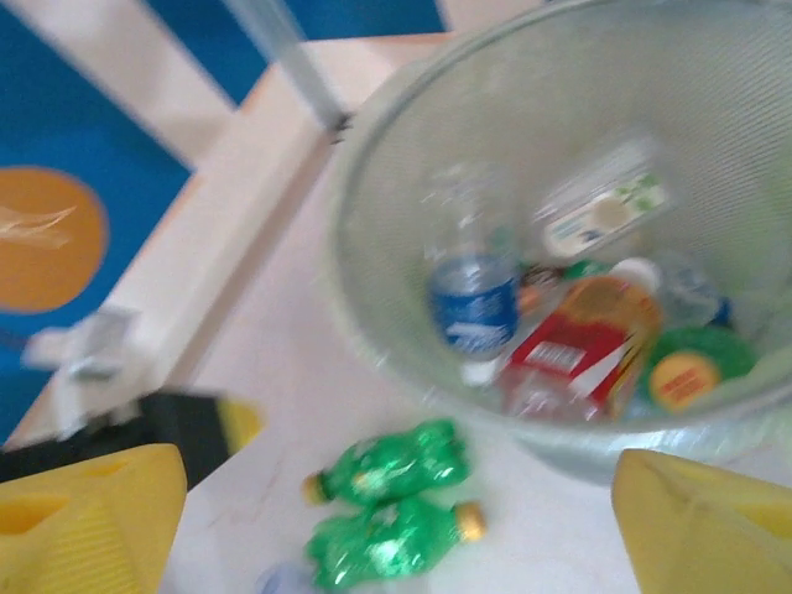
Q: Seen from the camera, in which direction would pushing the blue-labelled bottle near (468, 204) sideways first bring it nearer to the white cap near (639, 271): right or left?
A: right
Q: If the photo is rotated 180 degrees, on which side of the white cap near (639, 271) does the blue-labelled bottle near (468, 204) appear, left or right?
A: right
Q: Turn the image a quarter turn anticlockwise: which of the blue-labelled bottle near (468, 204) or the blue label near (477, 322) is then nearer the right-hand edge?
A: the blue label
